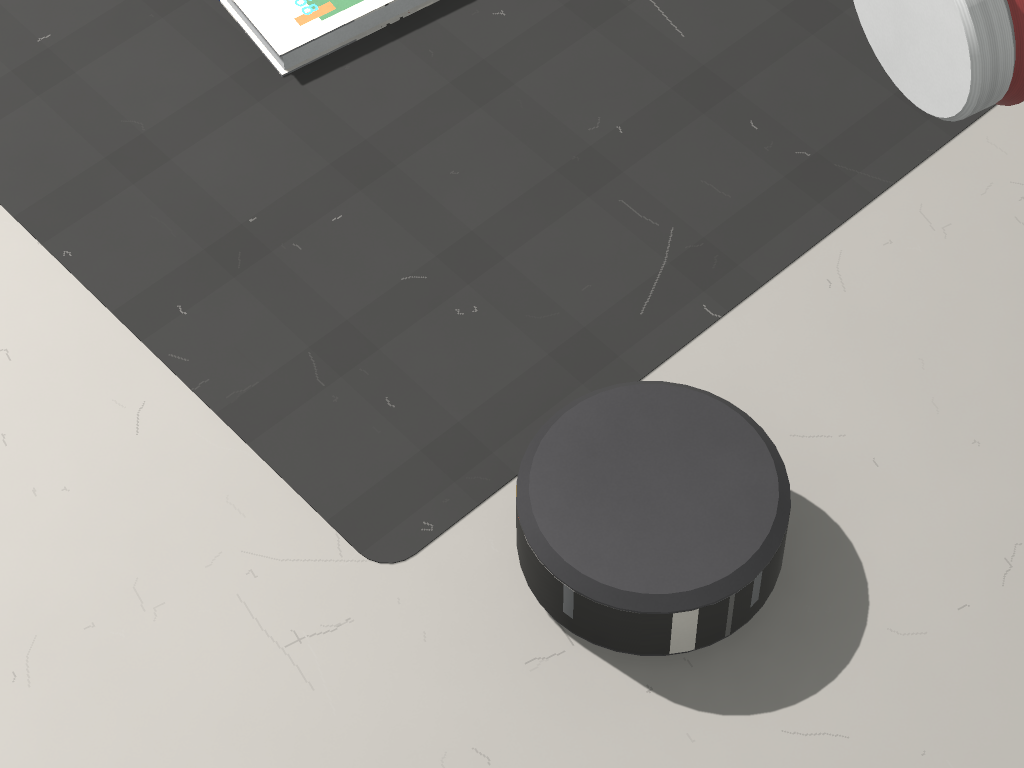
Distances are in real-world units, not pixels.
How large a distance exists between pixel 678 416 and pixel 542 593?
7.0 centimetres

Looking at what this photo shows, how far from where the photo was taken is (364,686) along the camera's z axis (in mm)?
748

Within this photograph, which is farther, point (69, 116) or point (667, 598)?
point (69, 116)

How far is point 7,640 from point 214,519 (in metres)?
0.08

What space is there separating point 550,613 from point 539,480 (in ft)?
0.14

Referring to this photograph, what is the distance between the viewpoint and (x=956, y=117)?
697 millimetres

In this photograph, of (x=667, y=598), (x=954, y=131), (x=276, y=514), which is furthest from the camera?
(x=954, y=131)

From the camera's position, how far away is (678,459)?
2.470 ft

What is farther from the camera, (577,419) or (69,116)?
(69,116)

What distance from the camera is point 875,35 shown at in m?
0.72

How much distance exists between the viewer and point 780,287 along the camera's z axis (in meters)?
0.83

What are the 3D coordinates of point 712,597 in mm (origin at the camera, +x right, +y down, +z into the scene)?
(60, 64, 728)

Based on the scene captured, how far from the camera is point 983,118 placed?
2.883 feet

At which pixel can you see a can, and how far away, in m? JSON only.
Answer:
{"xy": [651, 517], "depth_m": 0.741}

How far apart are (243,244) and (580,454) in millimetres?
164

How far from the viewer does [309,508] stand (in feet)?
2.58

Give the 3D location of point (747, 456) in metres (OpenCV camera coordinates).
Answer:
(0.073, 0.023, 0.753)

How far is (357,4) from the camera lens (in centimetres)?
89.8
